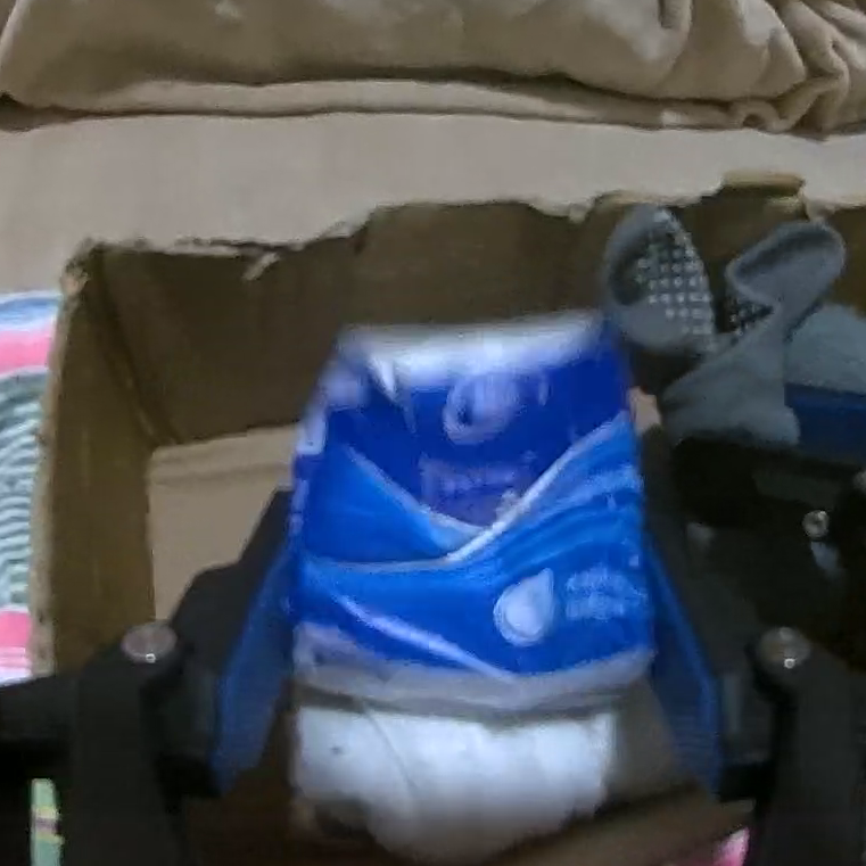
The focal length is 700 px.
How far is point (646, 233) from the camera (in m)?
0.14
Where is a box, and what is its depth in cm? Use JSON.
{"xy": [183, 365], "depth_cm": 14.8}
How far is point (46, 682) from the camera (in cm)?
7.0
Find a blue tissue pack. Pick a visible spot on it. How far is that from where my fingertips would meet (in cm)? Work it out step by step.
Where the fingertips would meet: pixel (459, 520), depth ≈ 13.1 cm
Blue tissue pack: pixel (468, 478), depth ≈ 10.9 cm
Ahead = object depth - fingertip depth = 10.9 - 13.1 = -2.2 cm
Right of the fingertips ≈ 0.1 cm
Down from the fingertips ≈ -1.3 cm
Straight-line distance = sqrt(ahead^2 + right^2 + down^2) = sqrt((-2.2)^2 + 0.1^2 + (-1.3)^2) = 2.6 cm
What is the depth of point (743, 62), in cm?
35.4
